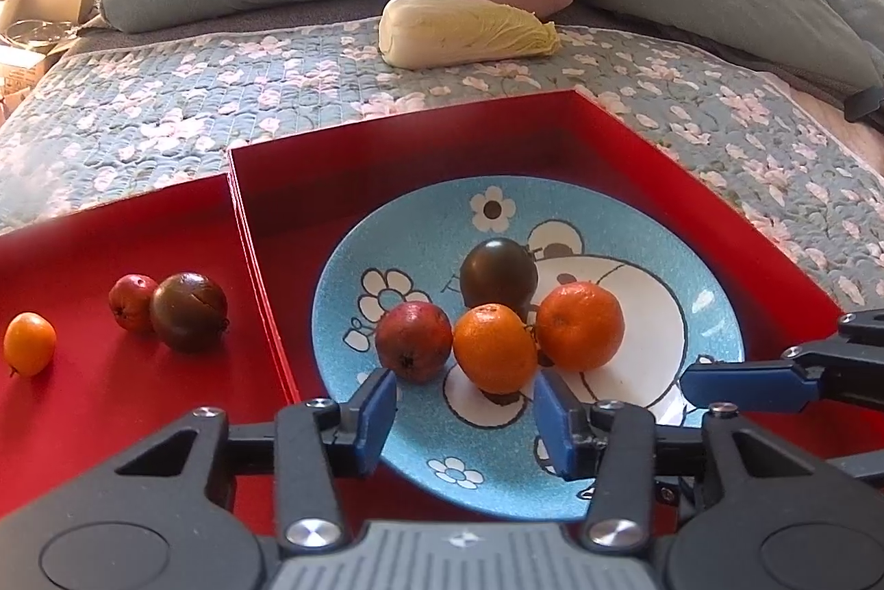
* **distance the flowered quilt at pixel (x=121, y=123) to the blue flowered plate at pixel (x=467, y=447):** 0.432 m
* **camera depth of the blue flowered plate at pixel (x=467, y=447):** 0.202 m
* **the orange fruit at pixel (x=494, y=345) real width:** 0.032 m
